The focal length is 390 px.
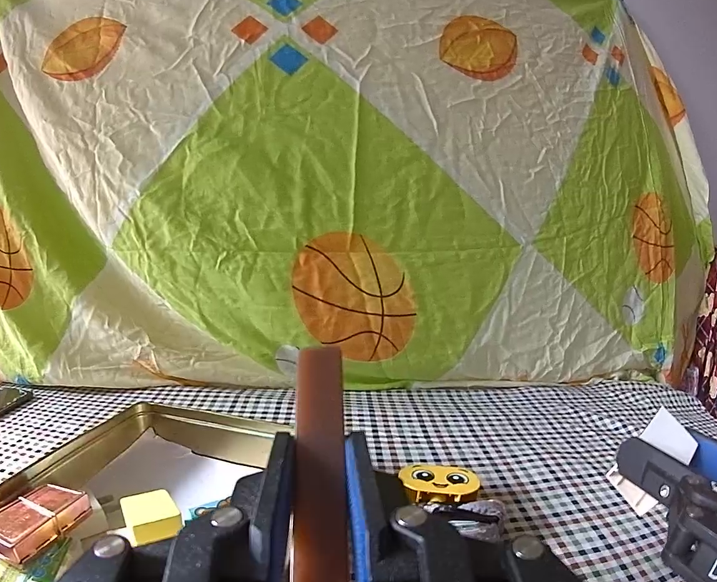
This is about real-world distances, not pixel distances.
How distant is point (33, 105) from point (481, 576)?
0.651 meters

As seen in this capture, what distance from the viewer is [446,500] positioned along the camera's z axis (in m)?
0.230

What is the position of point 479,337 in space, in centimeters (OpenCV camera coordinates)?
(16.3, 5.8, 49.5)

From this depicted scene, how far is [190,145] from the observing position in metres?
0.403

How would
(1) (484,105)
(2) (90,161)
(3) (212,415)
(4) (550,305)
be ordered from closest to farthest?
(3) (212,415) < (2) (90,161) < (1) (484,105) < (4) (550,305)

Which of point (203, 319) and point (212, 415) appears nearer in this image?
point (212, 415)

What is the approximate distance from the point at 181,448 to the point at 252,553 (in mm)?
287

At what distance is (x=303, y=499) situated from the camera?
9.4 centimetres

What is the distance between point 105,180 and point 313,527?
475mm

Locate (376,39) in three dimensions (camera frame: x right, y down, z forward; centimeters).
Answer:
(3.3, -33.9, 43.1)

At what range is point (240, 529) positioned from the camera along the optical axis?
0.065 meters

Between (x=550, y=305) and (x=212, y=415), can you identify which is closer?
(x=212, y=415)

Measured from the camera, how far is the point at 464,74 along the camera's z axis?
456 mm

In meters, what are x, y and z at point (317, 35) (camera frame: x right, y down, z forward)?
(-0.042, -0.338, 0.417)

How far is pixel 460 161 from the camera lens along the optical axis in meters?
0.464

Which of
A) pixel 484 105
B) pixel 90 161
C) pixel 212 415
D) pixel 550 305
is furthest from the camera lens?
pixel 550 305

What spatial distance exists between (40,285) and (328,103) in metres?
0.450

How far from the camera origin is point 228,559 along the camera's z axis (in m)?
0.058

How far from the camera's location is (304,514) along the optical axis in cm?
9.1

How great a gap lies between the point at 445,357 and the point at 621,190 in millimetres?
421

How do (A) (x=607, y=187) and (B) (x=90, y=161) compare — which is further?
(A) (x=607, y=187)

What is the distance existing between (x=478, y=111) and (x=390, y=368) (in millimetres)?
368

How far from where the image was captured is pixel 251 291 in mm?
437
